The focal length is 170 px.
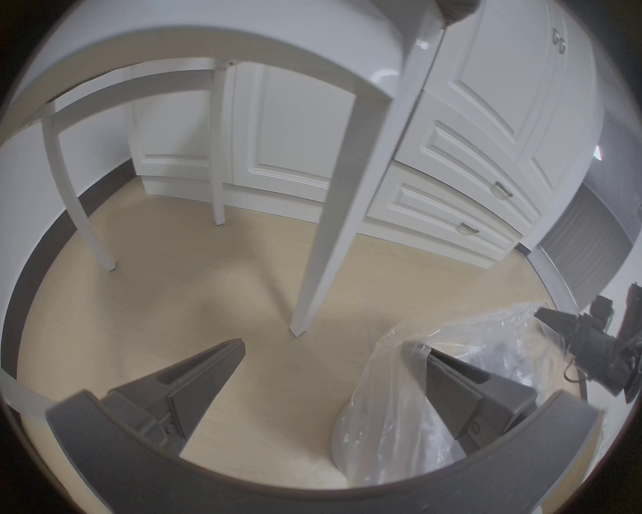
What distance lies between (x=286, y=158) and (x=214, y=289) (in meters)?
0.35

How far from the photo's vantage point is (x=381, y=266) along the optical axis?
504 mm

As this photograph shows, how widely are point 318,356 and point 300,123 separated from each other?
1.619 feet

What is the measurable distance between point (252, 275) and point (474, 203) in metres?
0.70

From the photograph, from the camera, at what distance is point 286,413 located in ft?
0.71

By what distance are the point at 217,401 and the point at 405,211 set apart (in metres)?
0.64

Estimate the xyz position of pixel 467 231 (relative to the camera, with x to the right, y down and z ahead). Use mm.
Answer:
(552, -100, 528)

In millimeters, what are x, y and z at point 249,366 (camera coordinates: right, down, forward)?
(-121, 184, 253)

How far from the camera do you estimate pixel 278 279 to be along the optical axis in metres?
0.39

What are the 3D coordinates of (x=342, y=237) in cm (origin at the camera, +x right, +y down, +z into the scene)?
(1.8, -1.6, 13.5)

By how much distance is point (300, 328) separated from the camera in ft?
0.90

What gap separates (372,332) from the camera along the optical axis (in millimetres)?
356

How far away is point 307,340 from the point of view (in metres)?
0.31

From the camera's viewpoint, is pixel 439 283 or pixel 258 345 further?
pixel 439 283

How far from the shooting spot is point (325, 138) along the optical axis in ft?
1.18

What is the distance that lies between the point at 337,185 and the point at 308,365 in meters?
0.30

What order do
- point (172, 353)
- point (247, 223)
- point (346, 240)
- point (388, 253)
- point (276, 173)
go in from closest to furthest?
point (346, 240), point (172, 353), point (276, 173), point (247, 223), point (388, 253)

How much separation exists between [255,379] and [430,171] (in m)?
0.60

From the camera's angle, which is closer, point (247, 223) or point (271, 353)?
point (271, 353)

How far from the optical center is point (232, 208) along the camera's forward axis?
51.2 centimetres

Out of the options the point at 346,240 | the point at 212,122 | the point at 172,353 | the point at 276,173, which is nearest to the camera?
the point at 346,240

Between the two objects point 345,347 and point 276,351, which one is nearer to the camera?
point 276,351

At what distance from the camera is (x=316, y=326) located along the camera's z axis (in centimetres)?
33.5
